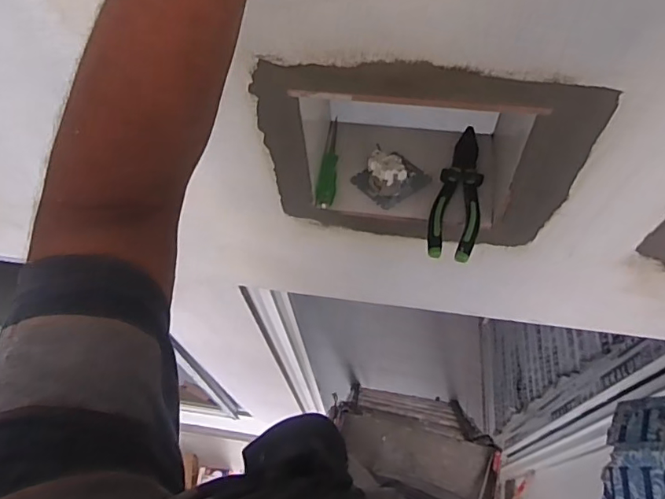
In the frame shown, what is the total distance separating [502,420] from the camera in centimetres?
248.1

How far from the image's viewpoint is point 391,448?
91.5 centimetres

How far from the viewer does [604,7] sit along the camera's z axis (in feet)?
1.096

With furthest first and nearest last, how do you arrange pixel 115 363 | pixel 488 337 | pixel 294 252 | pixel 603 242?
pixel 488 337 → pixel 294 252 → pixel 603 242 → pixel 115 363

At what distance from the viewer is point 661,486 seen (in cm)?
86.1

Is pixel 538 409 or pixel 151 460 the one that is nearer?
pixel 151 460

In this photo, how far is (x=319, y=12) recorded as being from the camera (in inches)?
14.72

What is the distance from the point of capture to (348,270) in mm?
916

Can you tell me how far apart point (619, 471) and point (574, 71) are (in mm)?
847

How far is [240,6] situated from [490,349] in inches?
105.68

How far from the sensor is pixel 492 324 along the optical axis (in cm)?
271.0

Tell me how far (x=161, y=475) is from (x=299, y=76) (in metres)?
0.312

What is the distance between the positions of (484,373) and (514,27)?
267.5cm

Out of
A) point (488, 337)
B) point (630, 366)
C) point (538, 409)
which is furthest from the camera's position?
point (488, 337)

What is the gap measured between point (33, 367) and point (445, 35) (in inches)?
13.12

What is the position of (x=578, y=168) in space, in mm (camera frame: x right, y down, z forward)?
(224, -74, 466)

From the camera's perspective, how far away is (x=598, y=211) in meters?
0.523

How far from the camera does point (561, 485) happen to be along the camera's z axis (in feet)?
6.025

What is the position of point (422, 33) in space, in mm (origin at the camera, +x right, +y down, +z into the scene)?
(66, -157, 373)

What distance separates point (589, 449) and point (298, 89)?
165.1 centimetres

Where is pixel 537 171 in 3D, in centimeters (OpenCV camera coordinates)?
(19.1, -7.2, 47.8)

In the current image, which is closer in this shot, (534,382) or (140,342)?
(140,342)

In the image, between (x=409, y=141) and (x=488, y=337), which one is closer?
(x=409, y=141)
